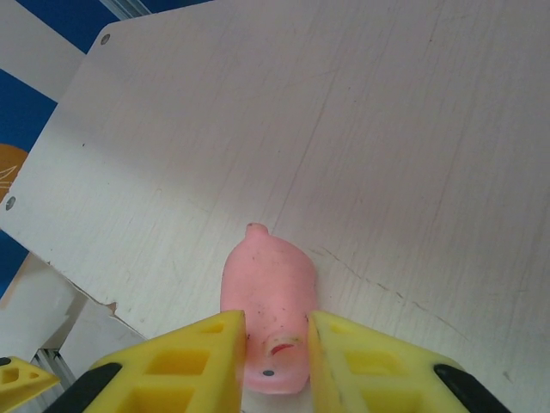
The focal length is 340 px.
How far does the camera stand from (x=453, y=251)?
0.098 metres

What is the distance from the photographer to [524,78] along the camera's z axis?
0.106 m

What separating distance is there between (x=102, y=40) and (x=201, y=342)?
31.3 centimetres

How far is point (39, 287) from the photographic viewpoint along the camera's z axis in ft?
2.328

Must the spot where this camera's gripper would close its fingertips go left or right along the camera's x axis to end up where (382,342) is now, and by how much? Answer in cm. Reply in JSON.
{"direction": "right", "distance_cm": 2.2}

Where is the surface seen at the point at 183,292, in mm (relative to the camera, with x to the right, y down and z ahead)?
(-38, 36, 143)

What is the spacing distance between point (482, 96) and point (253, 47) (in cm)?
11.9

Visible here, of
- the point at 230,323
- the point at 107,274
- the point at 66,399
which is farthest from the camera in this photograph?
the point at 107,274

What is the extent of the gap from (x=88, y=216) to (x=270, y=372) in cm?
16.1

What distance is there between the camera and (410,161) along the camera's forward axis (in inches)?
4.51

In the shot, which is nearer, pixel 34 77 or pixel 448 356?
pixel 448 356

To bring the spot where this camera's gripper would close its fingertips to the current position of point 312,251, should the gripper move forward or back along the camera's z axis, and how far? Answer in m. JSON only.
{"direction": "forward", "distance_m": 0.026}

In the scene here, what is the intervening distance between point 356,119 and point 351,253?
0.054 meters

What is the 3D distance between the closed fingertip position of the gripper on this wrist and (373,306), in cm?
3.1

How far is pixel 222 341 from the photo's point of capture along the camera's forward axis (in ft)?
0.238

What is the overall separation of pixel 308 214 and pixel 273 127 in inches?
1.90

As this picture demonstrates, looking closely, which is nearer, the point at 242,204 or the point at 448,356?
the point at 448,356

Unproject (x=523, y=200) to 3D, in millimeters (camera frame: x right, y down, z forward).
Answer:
(70, -2, 93)

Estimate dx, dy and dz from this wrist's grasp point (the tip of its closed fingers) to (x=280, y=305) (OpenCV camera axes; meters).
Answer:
(0.001, -0.007, -0.003)

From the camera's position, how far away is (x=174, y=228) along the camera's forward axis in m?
0.160

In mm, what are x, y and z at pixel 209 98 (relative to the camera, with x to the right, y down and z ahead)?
(-35, -60, 186)

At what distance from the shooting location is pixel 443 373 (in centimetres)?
6.0

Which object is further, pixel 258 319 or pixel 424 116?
pixel 424 116

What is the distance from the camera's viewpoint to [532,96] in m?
0.103

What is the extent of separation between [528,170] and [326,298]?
0.070 m

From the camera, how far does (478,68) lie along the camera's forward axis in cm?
11.5

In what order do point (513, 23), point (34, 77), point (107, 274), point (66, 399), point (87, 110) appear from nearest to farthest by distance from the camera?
point (66, 399) < point (513, 23) < point (107, 274) < point (87, 110) < point (34, 77)
